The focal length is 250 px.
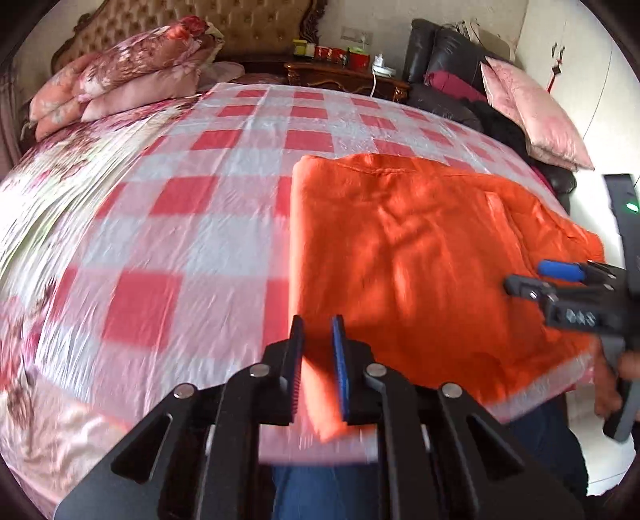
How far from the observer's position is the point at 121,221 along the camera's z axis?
16.0cm

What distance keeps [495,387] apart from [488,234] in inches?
5.72

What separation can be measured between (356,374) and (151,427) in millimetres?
69

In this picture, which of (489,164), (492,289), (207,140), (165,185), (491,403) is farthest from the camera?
(489,164)

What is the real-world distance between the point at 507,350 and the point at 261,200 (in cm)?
22.0

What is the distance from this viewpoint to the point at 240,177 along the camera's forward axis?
20.8cm

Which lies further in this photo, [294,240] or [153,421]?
[294,240]

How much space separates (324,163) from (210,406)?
196mm

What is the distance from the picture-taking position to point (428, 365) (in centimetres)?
12.0

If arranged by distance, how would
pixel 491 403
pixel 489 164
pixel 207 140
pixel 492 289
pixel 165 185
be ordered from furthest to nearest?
pixel 489 164
pixel 207 140
pixel 165 185
pixel 492 289
pixel 491 403

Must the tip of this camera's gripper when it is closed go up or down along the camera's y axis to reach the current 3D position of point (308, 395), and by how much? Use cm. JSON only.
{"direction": "down", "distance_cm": 3.0}

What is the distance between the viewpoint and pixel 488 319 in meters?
0.140

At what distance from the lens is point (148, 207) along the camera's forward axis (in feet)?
0.568

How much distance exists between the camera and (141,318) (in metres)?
0.119

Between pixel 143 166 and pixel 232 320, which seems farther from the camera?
pixel 143 166

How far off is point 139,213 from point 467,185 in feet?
1.076

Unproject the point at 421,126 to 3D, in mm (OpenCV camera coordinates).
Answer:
(191, -254, 379)

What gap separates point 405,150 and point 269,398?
32.1 cm

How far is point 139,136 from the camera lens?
1.634ft

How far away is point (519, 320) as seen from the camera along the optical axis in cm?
14.5

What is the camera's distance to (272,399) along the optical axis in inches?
2.64

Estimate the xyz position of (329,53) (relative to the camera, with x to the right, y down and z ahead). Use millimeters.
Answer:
(50, -1061, 914)

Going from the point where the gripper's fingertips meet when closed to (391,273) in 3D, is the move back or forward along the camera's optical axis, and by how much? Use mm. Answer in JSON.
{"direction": "forward", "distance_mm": 22}

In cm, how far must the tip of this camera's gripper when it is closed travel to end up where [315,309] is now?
1.0

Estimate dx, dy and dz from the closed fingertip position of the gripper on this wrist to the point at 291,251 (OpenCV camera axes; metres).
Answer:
(-0.017, -0.043, 0.027)

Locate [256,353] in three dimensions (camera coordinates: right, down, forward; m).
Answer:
(-0.033, 0.047, 0.120)
